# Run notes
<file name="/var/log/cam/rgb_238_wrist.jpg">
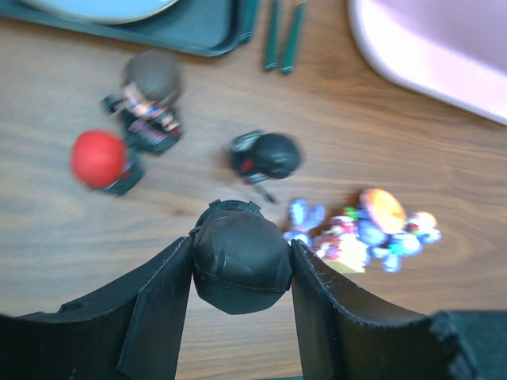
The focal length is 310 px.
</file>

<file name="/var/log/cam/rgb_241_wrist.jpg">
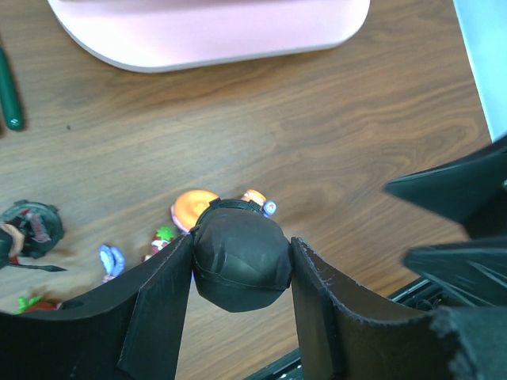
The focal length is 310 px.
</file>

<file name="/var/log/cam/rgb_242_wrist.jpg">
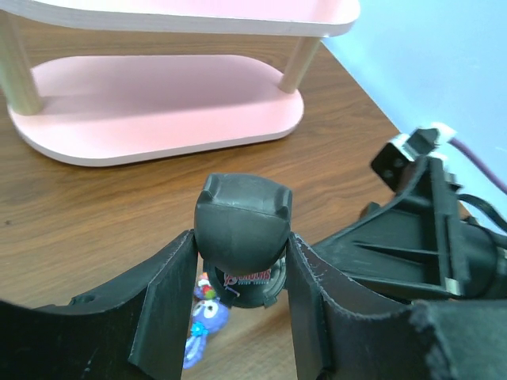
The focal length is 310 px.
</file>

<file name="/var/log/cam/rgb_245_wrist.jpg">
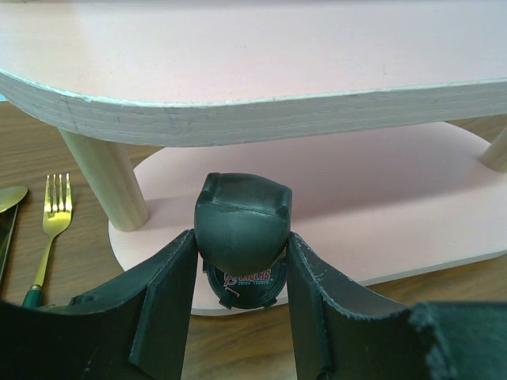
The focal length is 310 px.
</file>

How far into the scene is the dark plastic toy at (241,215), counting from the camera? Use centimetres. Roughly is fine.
Approx. 12 centimeters.
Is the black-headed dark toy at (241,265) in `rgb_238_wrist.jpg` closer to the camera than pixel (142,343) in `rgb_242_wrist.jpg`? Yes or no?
No.
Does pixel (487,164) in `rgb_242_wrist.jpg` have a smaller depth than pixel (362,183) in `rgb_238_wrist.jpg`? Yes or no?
No.
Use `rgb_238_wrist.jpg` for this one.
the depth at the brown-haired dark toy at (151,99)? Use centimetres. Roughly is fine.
Approx. 22 centimeters.
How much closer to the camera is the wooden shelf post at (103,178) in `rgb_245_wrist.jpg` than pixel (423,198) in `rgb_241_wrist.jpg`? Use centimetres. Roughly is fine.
7 centimeters.
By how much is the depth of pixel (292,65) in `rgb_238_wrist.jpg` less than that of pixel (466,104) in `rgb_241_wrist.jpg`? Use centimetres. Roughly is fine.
18 centimeters.
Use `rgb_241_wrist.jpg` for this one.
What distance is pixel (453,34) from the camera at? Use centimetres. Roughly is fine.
Approx. 52 centimeters.
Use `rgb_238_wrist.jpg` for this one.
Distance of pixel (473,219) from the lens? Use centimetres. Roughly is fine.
Approx. 46 centimeters.
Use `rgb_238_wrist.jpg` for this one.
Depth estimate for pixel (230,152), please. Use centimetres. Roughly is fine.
Approx. 33 centimeters.
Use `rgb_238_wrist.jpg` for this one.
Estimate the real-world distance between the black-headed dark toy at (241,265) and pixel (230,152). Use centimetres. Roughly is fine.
Approx. 22 centimeters.
